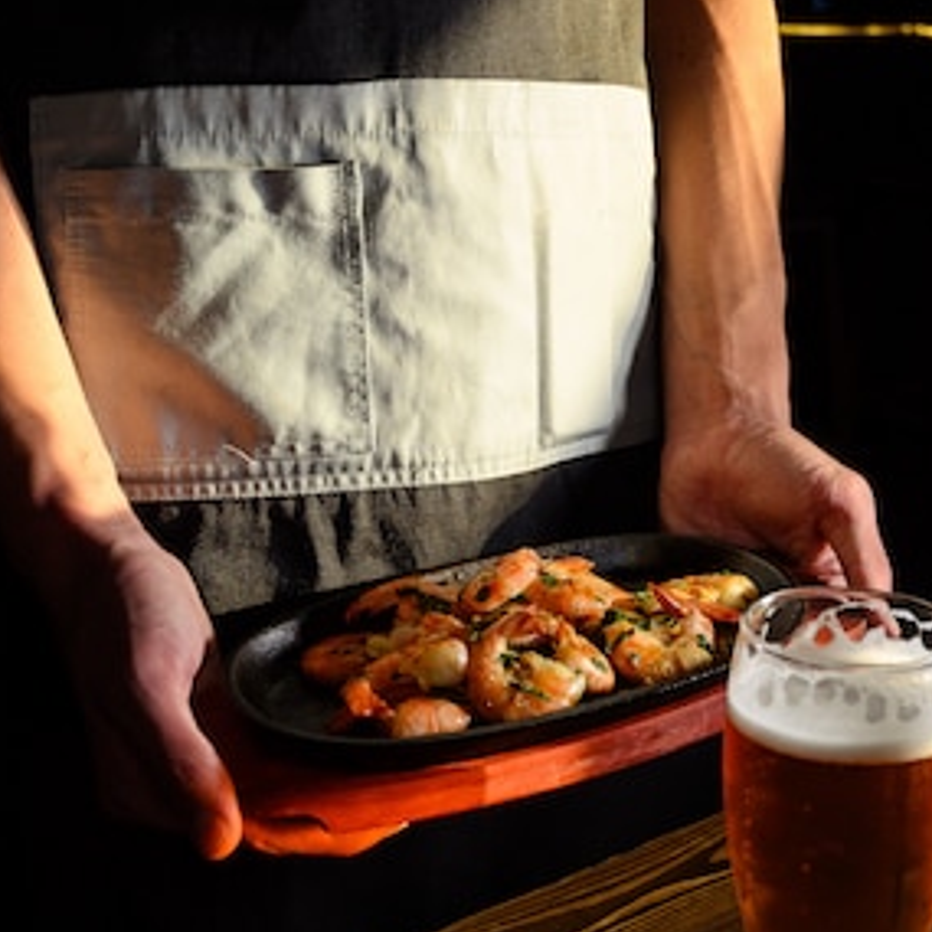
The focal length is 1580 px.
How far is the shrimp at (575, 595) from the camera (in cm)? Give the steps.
Edges: (540, 563), (619, 605)
True size ≈ 6.7 cm
Size in pixels = √((619 - 540)² + (605 - 563)²) = 89 px
Depth = focal length · true size / size in pixels = 1580 · 6.7 / 89 = 118.9 cm
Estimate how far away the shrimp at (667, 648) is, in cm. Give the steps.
Edges: (605, 653), (716, 638)
True size ≈ 7.7 cm
Size in pixels = √((716 - 605)² + (653 - 638)²) = 112 px
Depth = focal length · true size / size in pixels = 1580 · 7.7 / 112 = 108.6 cm
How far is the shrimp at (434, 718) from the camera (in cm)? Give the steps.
Edges: (388, 721), (471, 716)
True size ≈ 5.2 cm
Size in pixels = √((471 - 388)² + (721 - 716)²) = 83 px
Depth = focal length · true size / size in pixels = 1580 · 5.2 / 83 = 99.0 cm
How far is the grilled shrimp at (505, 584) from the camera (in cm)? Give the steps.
Edges: (456, 607), (542, 559)
True size ≈ 7.3 cm
Size in pixels = √((542 - 456)² + (607 - 559)²) = 98 px
Depth = focal length · true size / size in pixels = 1580 · 7.3 / 98 = 117.7 cm
